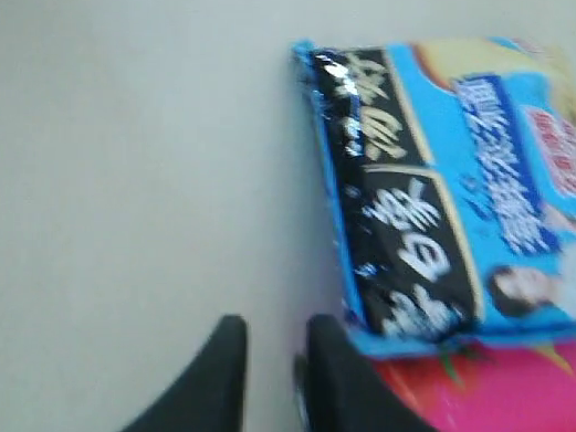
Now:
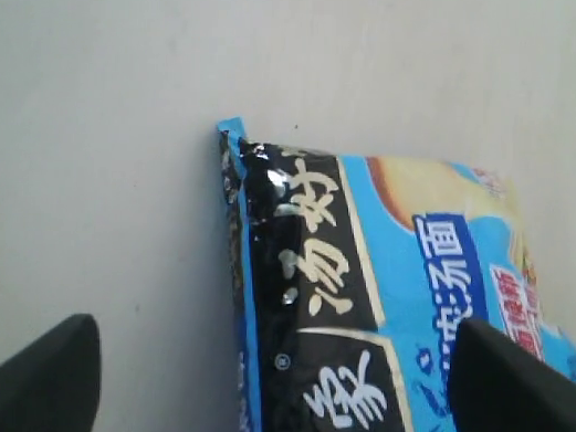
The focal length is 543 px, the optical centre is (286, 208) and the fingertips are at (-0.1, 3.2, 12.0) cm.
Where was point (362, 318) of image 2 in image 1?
[413, 159]
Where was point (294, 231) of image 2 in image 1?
[351, 104]
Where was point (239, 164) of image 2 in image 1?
[308, 68]
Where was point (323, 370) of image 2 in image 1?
[381, 192]
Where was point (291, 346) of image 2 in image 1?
[357, 181]
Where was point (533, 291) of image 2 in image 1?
out of view
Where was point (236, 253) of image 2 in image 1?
[314, 131]
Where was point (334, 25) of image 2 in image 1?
out of view
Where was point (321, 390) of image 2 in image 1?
[381, 205]
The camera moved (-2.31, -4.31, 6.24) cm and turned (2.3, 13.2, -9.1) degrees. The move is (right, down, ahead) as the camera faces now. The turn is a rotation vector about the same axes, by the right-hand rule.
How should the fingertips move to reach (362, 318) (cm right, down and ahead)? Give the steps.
In image 1: (413, 159)
Lens distortion: small
Without the rotation = (413, 159) rotated by (-2.3, -13.2, 9.1) degrees = (290, 192)
Disparity in y = 192 - 318 = -126 px
Pixels from centre = 192 - 208 = -16 px
Depth = (focal length * move down - pixels from centre * move ahead) / disparity = (543 * (-4.31) - (-16) * 6.24) / (-126) = (-2340.33 - (-99.84)) / (-126) = -2240.49 / (-126) = 17.8 cm
Right of the camera = (x - centre x) * depth / focal length = (362 - 286) * 17.8 / 543 = 2.5 cm
Down from the camera = (y - centre y) * depth / focal length = (318 - 208) * 17.8 / 543 = 3.6 cm
From the fingertips = (right, down, depth) - fingertips = (2.5, 3.6, 17.8) - (-0.1, 3.2, 12.0) = (2.6, 0.4, 5.8) cm
Would the fingertips close on that exact spot? no
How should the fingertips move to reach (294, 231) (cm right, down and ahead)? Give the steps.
In image 1: (351, 104)
Lens distortion: small
Without the rotation = (351, 104) rotated by (-2.3, -13.2, 9.1) degrees = (240, 128)
Disparity in y = 128 - 231 = -103 px
Pixels from centre = 128 - 208 = -80 px
Depth = (focal length * move down - pixels from centre * move ahead) / disparity = (543 * (-4.31) - (-80) * 6.24) / (-103) = (-2340.33 - (-499.2)) / (-103) = -1841.13 / (-103) = 17.9 cm
Right of the camera = (x - centre x) * depth / focal length = (294 - 286) * 17.9 / 543 = 0.3 cm
Down from the camera = (y - centre y) * depth / focal length = (231 - 208) * 17.9 / 543 = 0.8 cm
From the fingertips = (right, down, depth) - fingertips = (0.3, 0.8, 17.9) - (-0.1, 3.2, 12.0) = (0.4, -2.4, 5.9) cm
Would the fingertips close on that exact spot? no
